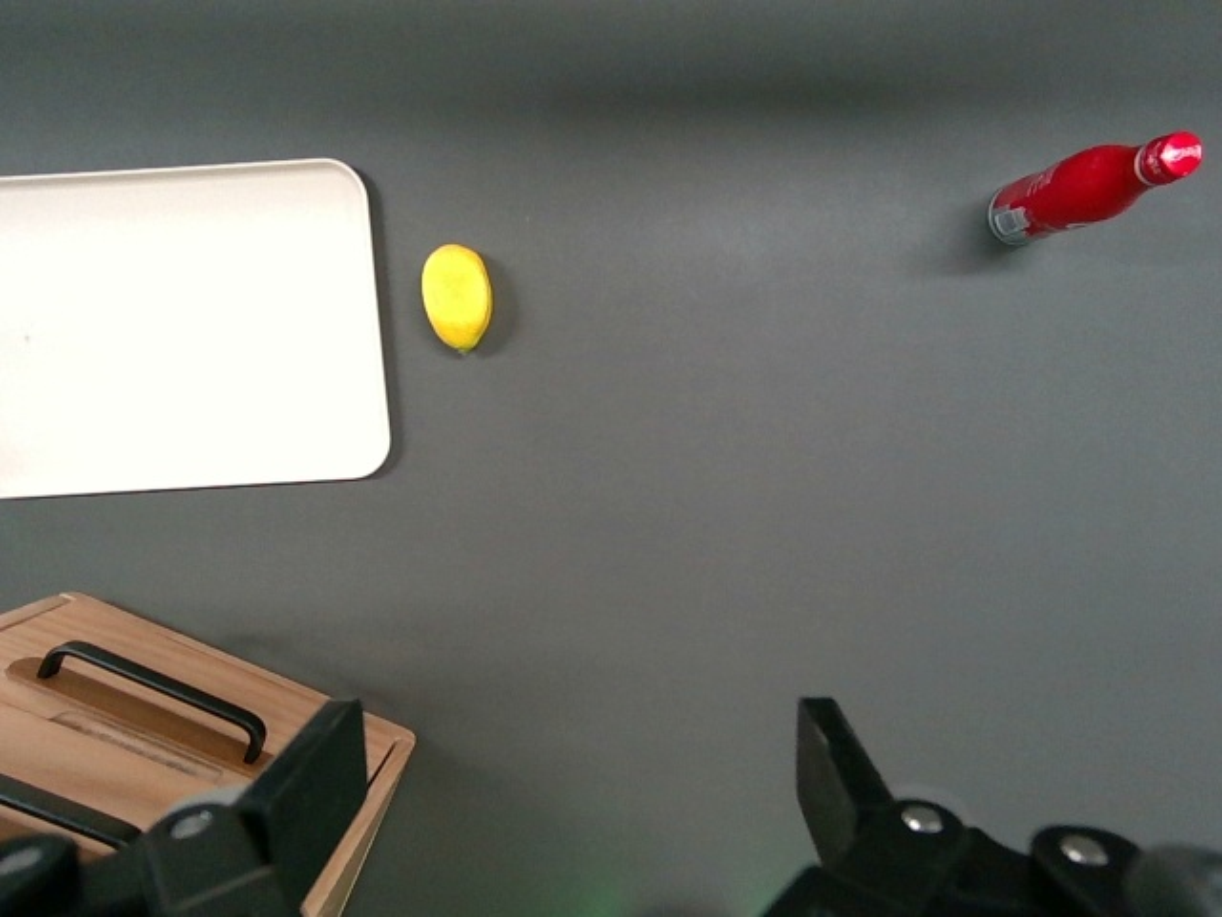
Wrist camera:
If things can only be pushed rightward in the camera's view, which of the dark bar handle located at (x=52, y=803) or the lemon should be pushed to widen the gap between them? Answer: The lemon
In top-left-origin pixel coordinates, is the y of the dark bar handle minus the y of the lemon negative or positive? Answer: Positive
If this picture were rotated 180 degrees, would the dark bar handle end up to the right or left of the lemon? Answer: Right
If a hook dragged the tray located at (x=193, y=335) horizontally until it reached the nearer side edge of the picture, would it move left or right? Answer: Left
